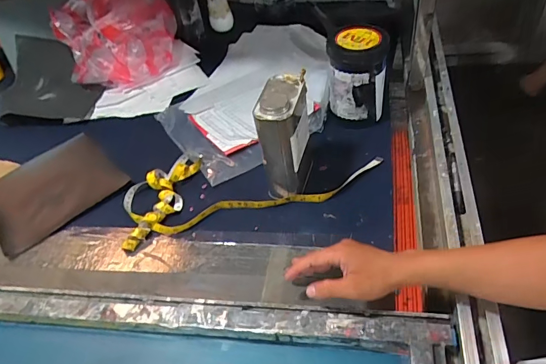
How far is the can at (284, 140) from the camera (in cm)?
66.1
